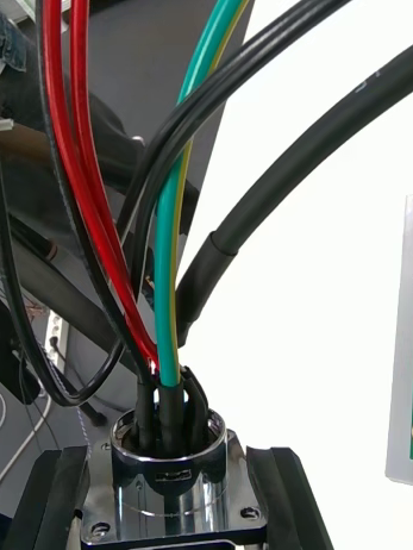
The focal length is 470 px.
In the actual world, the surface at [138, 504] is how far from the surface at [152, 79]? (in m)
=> 2.271
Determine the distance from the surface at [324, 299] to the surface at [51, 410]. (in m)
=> 1.314
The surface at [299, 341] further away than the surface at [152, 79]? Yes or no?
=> no
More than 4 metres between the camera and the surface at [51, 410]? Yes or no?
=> no
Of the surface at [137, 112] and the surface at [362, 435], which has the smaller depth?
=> surface at [362, 435]
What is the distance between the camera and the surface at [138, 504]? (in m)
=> 0.089
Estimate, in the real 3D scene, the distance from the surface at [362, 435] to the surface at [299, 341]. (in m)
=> 0.096
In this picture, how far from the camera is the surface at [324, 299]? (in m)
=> 0.446
